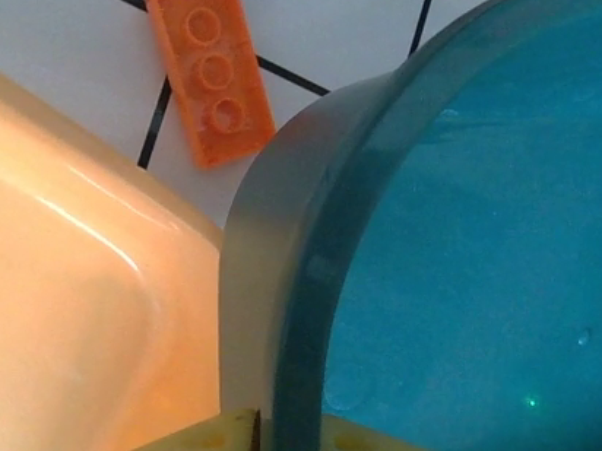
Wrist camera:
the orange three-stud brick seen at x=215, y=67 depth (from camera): 20.6cm
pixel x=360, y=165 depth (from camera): 6.8cm
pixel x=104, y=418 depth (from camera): 20.4cm
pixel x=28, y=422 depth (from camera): 19.2cm
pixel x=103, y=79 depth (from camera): 19.7cm
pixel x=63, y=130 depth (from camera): 19.2cm
